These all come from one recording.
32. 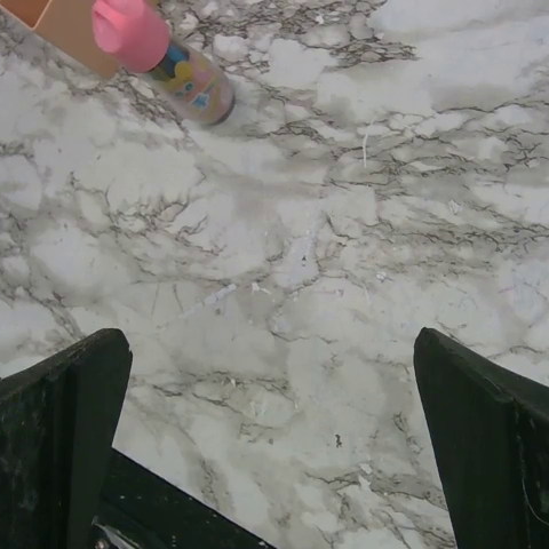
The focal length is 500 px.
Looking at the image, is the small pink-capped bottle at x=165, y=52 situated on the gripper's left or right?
left
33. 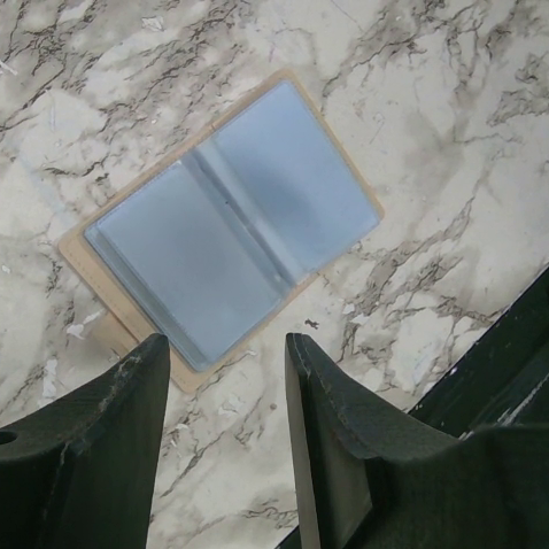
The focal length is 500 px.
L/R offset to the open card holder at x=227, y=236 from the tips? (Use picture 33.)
left 0.6 centimetres
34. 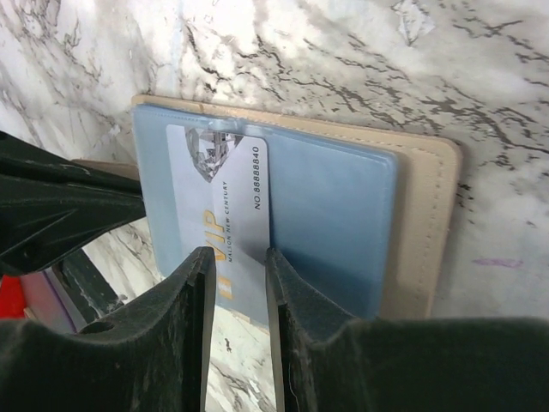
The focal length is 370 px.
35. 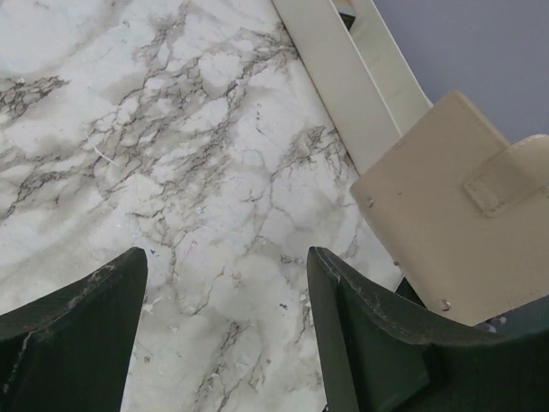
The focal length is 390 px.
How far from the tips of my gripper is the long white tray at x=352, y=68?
39.3 centimetres
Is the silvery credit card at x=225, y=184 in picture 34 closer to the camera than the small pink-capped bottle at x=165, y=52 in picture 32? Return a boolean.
true
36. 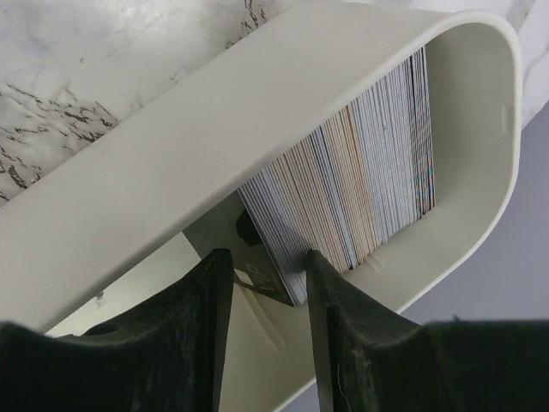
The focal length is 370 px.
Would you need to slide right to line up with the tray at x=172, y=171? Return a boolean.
false
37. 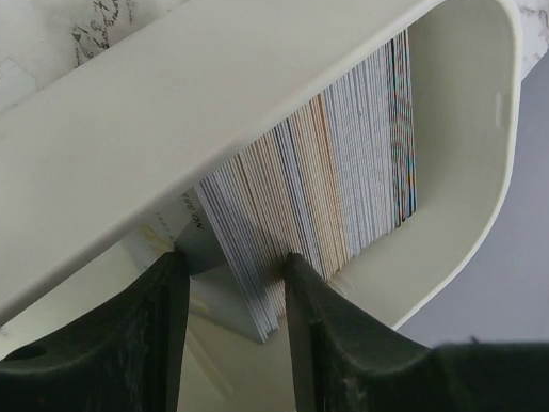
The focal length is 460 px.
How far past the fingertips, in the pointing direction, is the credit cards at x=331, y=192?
0.9 centimetres
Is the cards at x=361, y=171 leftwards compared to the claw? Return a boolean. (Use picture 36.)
false
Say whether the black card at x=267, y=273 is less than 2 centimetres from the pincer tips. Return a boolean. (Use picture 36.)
true
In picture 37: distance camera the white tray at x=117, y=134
9.8 centimetres
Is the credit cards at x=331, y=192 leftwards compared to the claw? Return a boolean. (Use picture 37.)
false
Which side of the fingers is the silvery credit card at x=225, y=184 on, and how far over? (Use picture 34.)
left 0.5 centimetres
